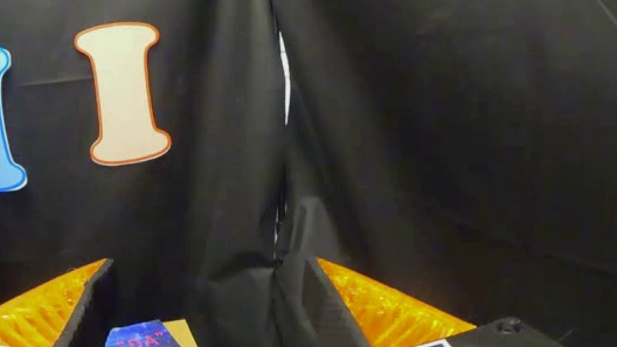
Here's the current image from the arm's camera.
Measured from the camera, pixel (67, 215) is 65.1cm away.
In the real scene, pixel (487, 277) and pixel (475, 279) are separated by 2.3cm, point to point.
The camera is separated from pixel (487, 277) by 43.6cm.
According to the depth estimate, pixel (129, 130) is 69.3cm from the camera.
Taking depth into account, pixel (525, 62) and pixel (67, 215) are 81.7cm apart.
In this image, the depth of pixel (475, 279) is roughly 45.5cm.
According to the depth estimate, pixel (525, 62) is 33.3cm from the camera.
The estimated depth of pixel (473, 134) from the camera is 41.8cm.
